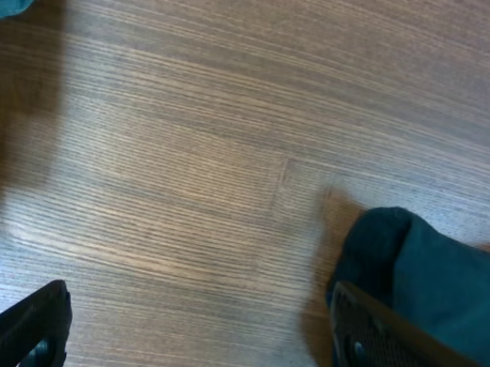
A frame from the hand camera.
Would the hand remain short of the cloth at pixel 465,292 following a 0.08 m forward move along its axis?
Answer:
Yes
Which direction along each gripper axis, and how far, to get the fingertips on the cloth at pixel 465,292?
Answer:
Right: 7.0 in, down: 3.9 in, forward: 4.0 in
